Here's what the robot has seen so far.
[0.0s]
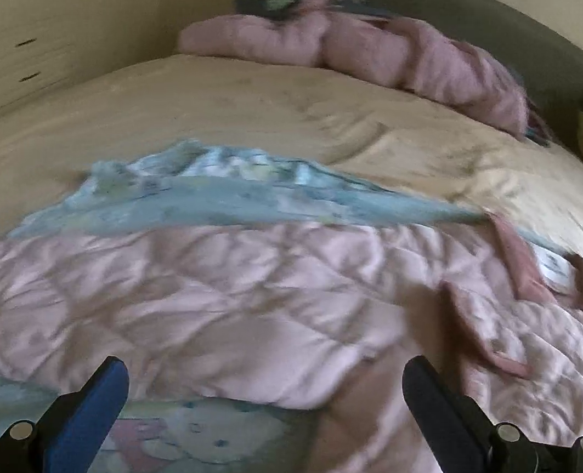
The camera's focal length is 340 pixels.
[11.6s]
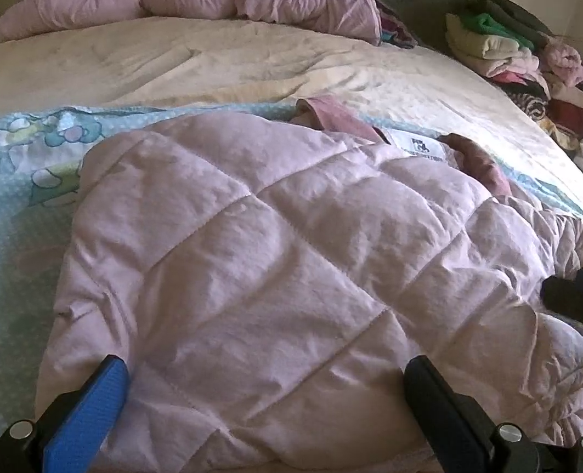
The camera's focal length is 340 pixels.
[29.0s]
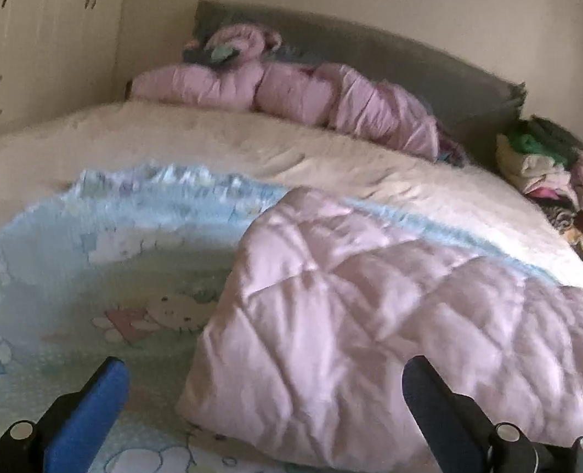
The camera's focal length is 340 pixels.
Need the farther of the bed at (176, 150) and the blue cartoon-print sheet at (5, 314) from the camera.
the bed
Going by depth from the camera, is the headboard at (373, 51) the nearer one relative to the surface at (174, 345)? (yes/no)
no
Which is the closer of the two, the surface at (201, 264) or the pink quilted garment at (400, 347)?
the pink quilted garment at (400, 347)
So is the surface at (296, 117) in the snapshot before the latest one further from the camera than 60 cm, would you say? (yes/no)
no
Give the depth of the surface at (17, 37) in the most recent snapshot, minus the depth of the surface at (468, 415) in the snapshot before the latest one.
109.7 cm
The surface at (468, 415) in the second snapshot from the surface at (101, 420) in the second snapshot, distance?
9.9 cm
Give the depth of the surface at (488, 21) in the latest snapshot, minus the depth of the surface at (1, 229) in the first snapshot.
132.3 cm
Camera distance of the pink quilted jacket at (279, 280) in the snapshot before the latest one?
11.4 cm
